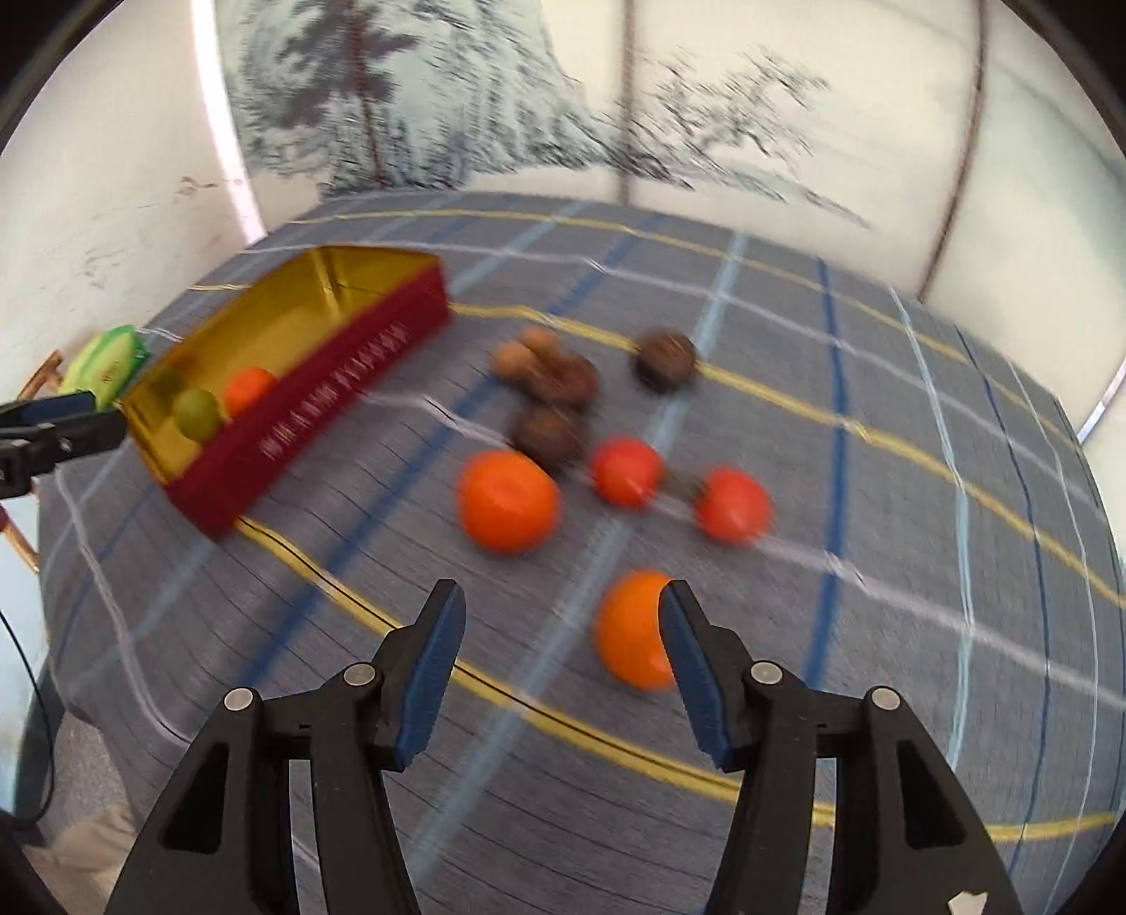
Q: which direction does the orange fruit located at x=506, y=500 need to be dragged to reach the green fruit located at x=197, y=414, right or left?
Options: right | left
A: left
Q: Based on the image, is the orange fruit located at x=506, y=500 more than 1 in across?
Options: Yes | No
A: Yes
